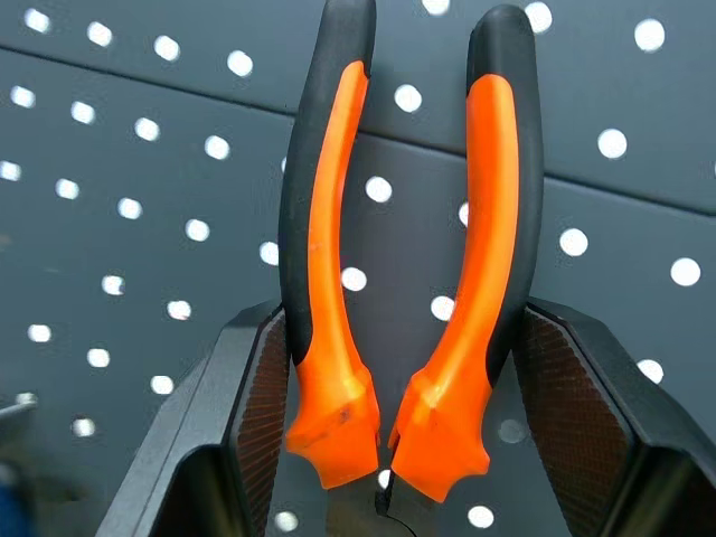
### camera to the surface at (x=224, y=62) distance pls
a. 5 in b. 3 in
a

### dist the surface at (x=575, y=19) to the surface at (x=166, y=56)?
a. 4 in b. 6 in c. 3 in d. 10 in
a

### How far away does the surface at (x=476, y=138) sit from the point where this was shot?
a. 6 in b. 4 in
b

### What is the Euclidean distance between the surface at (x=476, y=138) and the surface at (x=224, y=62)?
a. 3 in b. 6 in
a

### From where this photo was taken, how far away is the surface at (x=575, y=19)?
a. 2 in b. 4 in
b

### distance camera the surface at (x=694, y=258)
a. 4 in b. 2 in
a

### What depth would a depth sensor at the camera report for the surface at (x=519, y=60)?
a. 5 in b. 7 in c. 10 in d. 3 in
d

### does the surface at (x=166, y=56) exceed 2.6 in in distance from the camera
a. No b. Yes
b

